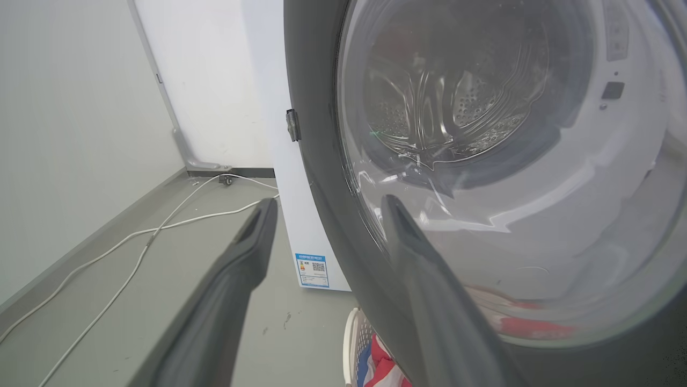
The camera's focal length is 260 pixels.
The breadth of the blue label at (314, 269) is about 7 centimeters.
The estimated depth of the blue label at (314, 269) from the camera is 60 centimeters.
